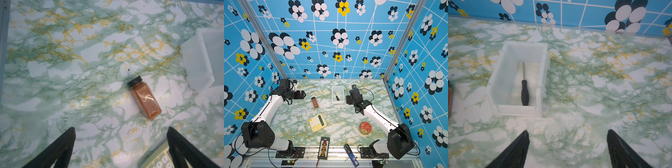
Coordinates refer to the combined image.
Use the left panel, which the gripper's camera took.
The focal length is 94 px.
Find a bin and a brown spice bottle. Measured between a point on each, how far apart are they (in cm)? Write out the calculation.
Bin: pixel (195, 65), depth ≈ 28.0 cm
Brown spice bottle: pixel (146, 98), depth ≈ 23.8 cm
Gap in the image plane ≈ 17.9 cm
Depth gap = 28.0 - 23.8 = 4.2 cm
Straight-line distance = √(gap in the image plane² + depth gap²) = √(17.9² + 4.2²) = 18.4 cm
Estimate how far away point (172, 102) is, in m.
0.297
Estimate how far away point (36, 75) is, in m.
0.241
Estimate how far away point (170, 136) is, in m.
0.089
